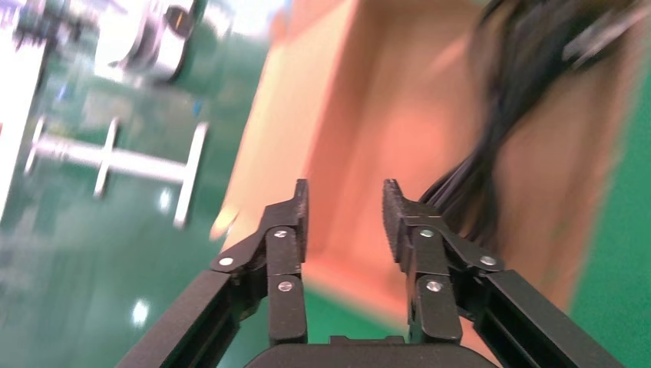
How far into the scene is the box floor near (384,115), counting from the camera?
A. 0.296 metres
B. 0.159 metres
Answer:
A
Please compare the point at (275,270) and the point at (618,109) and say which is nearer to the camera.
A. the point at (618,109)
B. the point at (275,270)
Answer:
B
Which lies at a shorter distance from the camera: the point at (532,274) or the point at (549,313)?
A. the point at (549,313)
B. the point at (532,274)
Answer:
A
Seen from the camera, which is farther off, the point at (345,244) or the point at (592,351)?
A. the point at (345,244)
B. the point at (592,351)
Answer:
A
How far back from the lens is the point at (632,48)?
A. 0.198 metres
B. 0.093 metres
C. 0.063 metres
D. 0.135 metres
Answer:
A
